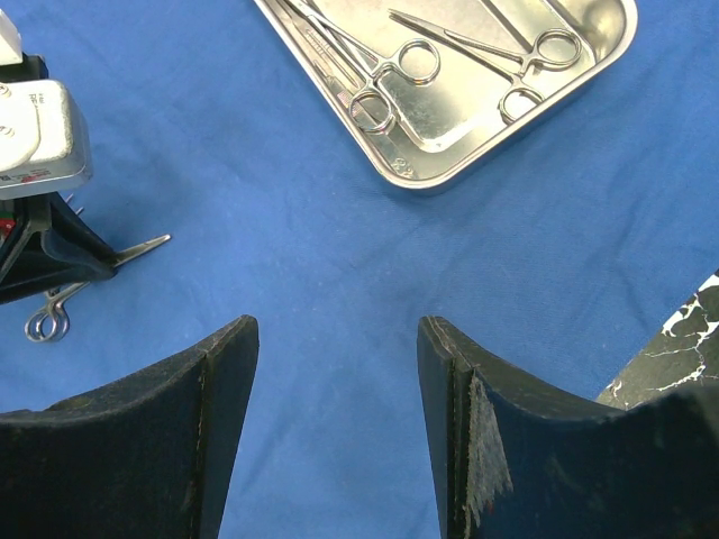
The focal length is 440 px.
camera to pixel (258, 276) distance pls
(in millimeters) 301
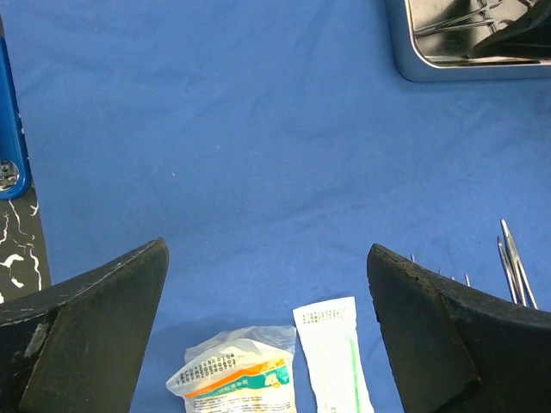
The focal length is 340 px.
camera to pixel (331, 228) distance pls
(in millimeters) 331
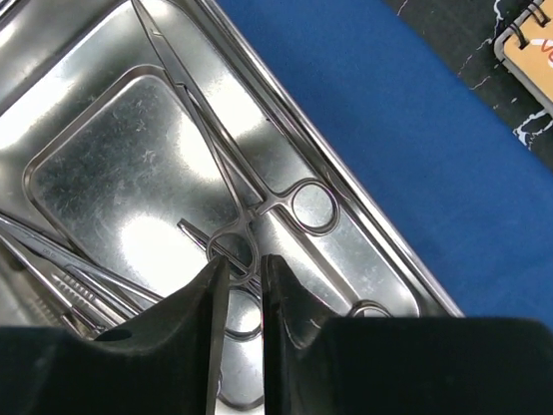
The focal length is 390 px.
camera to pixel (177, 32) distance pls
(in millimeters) 182
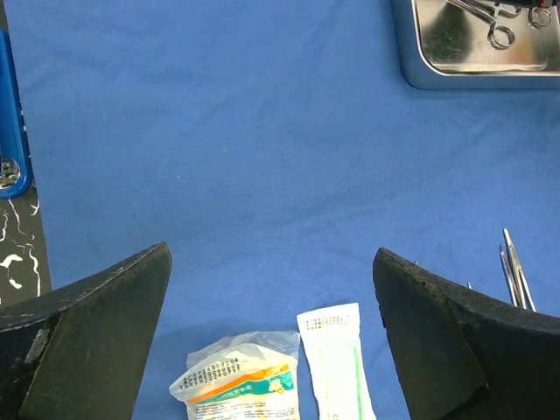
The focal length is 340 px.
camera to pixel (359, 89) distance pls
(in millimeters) 360
